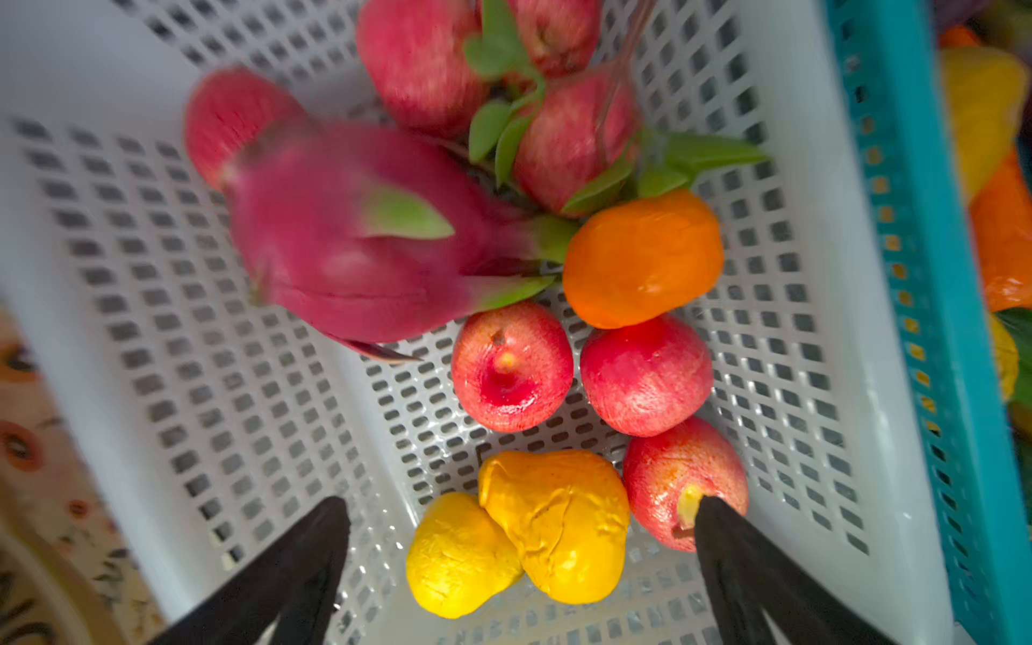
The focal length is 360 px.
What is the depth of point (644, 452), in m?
0.179
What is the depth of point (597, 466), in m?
0.179
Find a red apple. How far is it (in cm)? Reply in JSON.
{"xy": [510, 357], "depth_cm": 16.4}
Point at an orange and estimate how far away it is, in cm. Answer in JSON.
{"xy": [646, 251], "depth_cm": 12.4}
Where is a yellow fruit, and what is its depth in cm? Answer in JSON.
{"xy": [464, 563], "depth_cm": 18.4}
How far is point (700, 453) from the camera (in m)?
0.169
